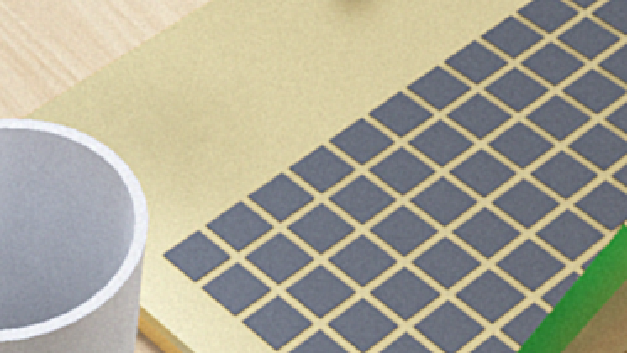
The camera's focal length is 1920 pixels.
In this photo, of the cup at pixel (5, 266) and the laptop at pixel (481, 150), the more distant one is the laptop.
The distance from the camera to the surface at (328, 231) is six hundred thirty-one millimetres.
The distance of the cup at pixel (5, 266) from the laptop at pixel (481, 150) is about one hundred eighty-two millimetres.
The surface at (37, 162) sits five hundred thirty millimetres from the camera.
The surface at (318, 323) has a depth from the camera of six hundred six millimetres.
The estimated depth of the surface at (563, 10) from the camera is seven hundred seven millimetres.
